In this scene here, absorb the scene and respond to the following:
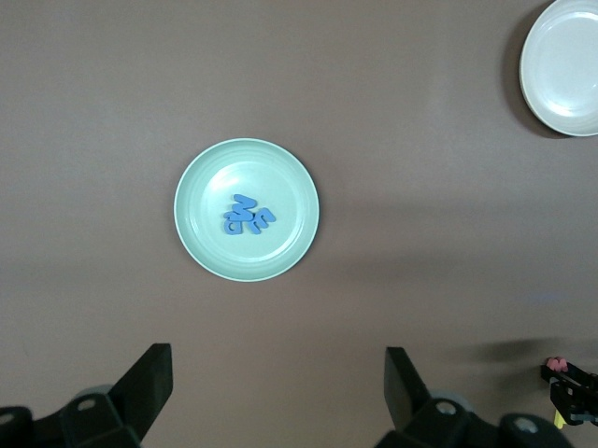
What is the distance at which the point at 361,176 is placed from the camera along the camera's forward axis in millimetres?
532

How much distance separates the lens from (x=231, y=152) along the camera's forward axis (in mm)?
503

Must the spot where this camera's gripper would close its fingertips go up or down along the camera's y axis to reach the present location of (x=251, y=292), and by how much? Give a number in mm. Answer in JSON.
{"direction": "down", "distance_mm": 35}

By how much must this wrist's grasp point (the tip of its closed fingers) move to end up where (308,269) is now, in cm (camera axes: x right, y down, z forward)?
(2.1, 0.0, 38.3)

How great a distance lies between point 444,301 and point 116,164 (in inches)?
20.88

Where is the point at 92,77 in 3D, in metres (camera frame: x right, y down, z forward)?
(-0.284, -0.204, 0.488)

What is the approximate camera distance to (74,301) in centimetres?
53.0

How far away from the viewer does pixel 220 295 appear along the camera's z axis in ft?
1.785

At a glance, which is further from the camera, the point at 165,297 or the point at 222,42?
the point at 165,297

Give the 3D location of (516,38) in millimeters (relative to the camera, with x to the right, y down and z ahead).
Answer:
(310, -274, 519)

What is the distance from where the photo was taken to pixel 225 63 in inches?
19.57

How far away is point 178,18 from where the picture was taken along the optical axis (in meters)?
0.485

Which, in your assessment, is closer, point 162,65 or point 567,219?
point 162,65

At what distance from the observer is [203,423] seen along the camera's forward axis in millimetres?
573

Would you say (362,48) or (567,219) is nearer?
(362,48)

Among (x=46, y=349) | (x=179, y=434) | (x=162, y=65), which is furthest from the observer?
(x=179, y=434)

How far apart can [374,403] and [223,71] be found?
559mm

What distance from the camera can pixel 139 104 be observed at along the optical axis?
0.497 meters

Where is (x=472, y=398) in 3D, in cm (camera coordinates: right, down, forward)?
(28.4, 28.4, 59.9)

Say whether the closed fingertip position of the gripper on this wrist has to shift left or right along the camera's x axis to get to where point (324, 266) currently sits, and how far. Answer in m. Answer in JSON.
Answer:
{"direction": "right", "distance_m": 0.045}

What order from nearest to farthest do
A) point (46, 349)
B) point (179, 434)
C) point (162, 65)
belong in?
1. point (162, 65)
2. point (46, 349)
3. point (179, 434)

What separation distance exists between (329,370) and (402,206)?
0.921 feet

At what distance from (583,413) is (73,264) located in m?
0.754

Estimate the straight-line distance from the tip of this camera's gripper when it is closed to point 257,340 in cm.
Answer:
41.3

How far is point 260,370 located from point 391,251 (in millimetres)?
276

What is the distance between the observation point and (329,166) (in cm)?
52.7

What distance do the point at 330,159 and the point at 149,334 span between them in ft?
1.238
